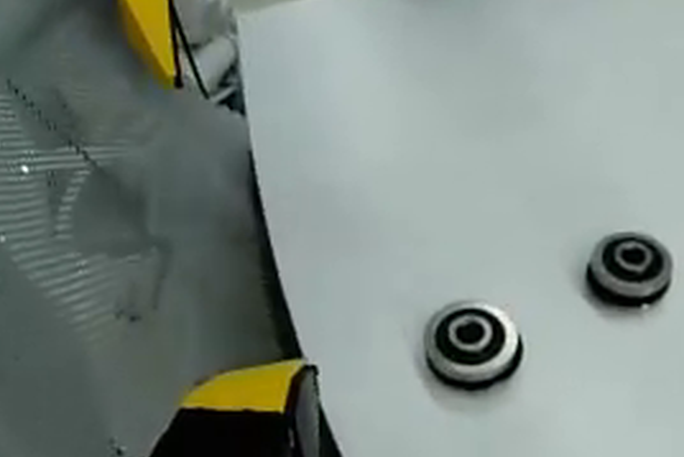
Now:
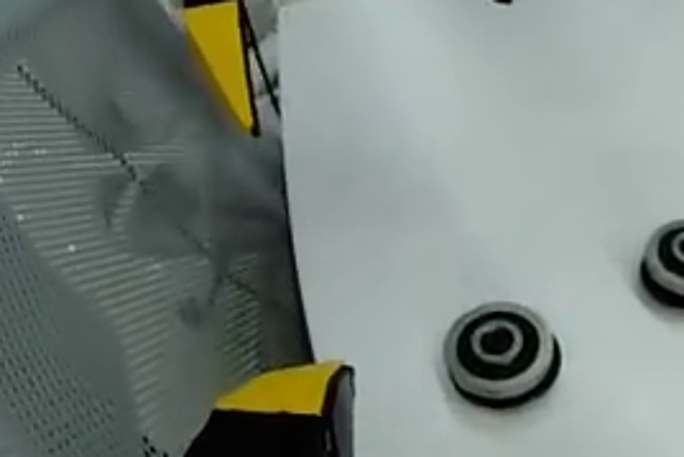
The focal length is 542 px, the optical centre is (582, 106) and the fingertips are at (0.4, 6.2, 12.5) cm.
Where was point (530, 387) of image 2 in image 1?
[497, 373]
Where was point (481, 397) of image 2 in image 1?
[454, 379]
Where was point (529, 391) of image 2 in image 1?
[496, 376]
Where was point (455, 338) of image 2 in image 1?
[434, 328]
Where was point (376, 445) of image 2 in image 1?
[364, 424]
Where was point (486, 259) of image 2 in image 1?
[440, 262]
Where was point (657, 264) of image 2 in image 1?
[601, 269]
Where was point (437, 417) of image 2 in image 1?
[416, 396]
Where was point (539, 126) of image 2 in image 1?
[489, 142]
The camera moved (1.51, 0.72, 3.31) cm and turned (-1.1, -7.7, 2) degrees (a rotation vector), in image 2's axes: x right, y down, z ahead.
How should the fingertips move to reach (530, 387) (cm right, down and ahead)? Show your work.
In image 1: (497, 373)
Lens distortion: significant, but it mostly cancels in the depth
Corrected for the turn = (497, 373) rotated by (1.1, 7.7, -2) degrees = (580, 359)
Disparity in x = 580 - 530 = 50 px
Pixels from centre = 580 - 582 = -2 px
Depth = (focal length × move right - pixels from centre × move ahead) / disparity = (542 × 1.51 - (-2) × 3.31) / 50 = (818.42 - (-6.62)) / 50 = 825.04 / 50 = 16.5 cm
Right of the camera ≈ -1.8 cm
Down from the camera ≈ 9.5 cm
Offset = (right, down, depth) - fingertips = (-1.8, 9.5, 16.5) - (0.4, 6.2, 12.5) = (-2.2, 3.3, 4.0) cm
Between the fingers? no
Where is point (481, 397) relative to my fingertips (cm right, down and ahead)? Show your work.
In image 1: (454, 379)
Lens distortion: significant, but it mostly cancels in the depth
Corrected for the turn = (454, 379) rotated by (1.1, 7.7, -2) degrees = (539, 363)
Disparity in x = 539 - 481 = 58 px
Pixels from centre = 539 - 582 = -43 px
Depth = (focal length × move right - pixels from centre × move ahead) / disparity = (542 × 1.51 - (-43) × 3.31) / 58 = (818.42 - (-142.33)) / 58 = 960.75 / 58 = 16.6 cm
Right of the camera ≈ -3.5 cm
Down from the camera ≈ 10.1 cm
Offset = (right, down, depth) - fingertips = (-3.5, 10.1, 16.6) - (0.4, 6.2, 12.5) = (-3.9, 3.9, 4.1) cm
Between the fingers? no
